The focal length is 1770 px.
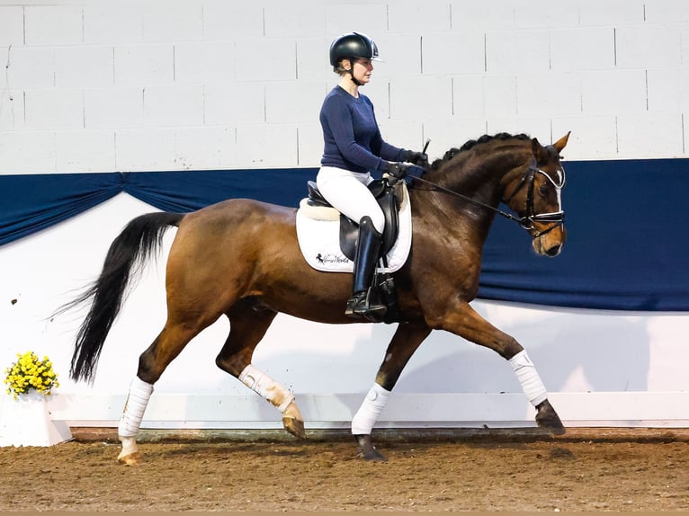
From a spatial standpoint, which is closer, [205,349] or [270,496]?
[270,496]

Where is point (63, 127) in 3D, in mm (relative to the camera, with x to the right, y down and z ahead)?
(-2014, -938, 12664)

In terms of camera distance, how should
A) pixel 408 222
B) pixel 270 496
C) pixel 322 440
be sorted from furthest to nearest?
1. pixel 322 440
2. pixel 408 222
3. pixel 270 496

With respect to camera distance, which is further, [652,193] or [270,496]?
[652,193]

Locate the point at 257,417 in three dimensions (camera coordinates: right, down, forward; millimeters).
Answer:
(-554, 1020, 11289)

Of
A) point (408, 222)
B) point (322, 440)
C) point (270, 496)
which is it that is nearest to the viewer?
point (270, 496)

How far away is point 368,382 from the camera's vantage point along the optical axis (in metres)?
12.0

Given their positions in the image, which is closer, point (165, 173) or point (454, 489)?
point (454, 489)

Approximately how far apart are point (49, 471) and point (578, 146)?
440cm

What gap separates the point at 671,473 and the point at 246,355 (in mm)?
2850

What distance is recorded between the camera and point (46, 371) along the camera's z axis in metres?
11.2

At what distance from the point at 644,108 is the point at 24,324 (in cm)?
460

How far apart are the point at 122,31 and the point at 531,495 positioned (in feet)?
19.4

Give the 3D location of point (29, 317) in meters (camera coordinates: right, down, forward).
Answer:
(-2.25, 0.43, 12.61)

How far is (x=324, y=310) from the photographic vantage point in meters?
9.87

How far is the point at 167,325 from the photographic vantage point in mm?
9852

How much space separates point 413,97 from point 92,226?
247 cm

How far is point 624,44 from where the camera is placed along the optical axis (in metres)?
11.9

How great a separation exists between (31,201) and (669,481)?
5842 millimetres

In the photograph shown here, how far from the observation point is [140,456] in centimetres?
1012

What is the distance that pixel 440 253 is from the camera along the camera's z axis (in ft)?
30.9

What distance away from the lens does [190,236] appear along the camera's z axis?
984 cm

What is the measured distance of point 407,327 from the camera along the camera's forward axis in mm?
10102
